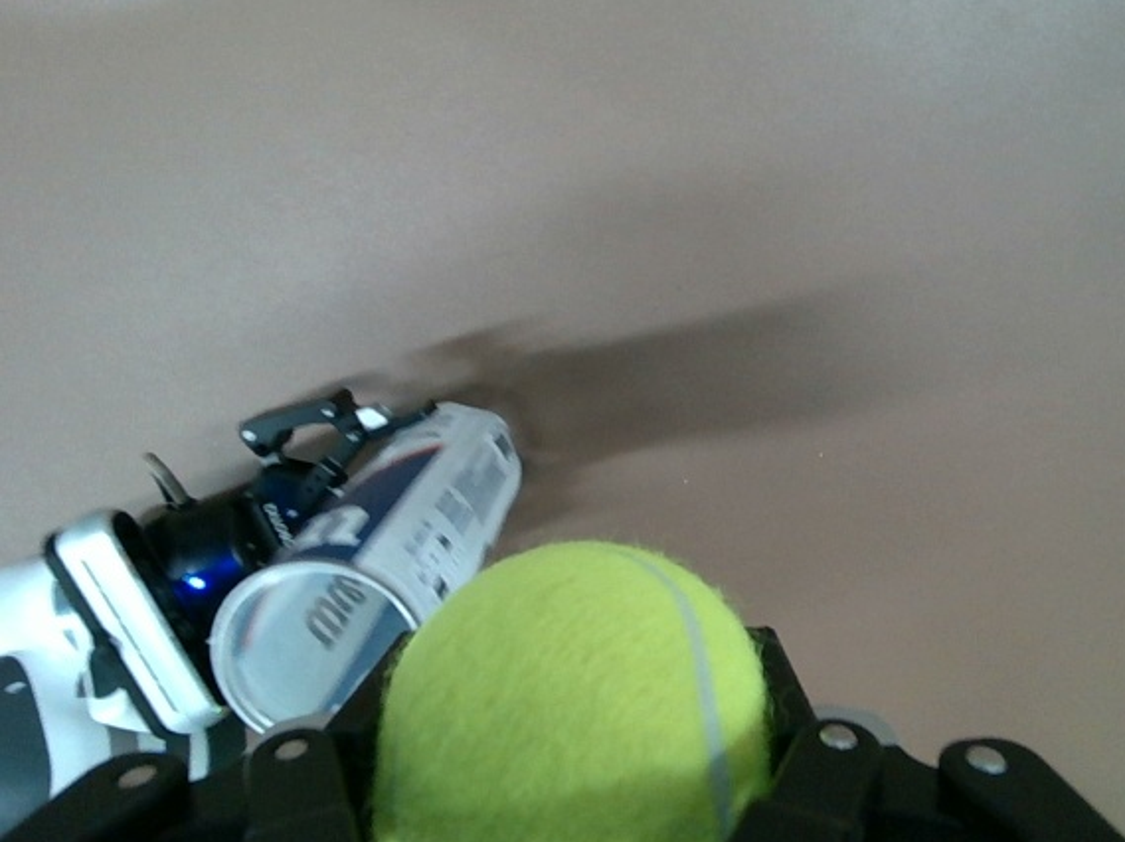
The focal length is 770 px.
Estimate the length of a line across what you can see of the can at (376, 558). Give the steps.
True span ≈ 18.7 cm
Edge pixels: (230, 703), (507, 430)
Span in pixels = √((507 − 230)² + (703 − 430)²) = 389 px
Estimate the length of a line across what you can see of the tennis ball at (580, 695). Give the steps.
True span ≈ 6.0 cm
Edge pixels: (386, 695), (766, 695)
Span in pixels = 766 − 386 = 380 px
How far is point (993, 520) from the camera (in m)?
0.474
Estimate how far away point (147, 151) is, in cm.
49.0
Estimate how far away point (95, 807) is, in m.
0.096
